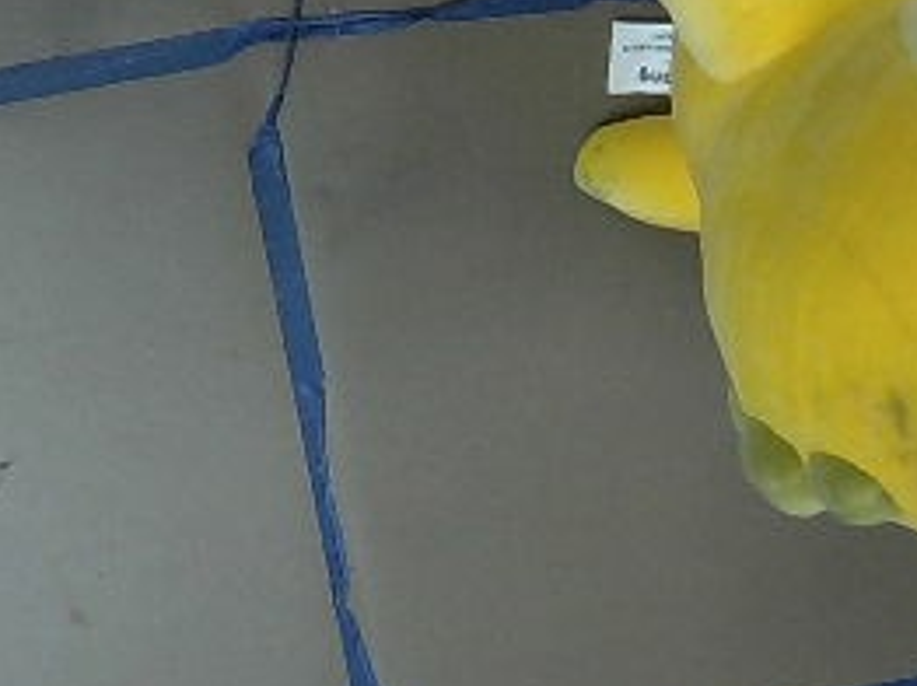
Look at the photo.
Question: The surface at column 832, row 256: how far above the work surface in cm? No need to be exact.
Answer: about 19 centimetres

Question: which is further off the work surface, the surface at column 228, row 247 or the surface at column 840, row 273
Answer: the surface at column 840, row 273

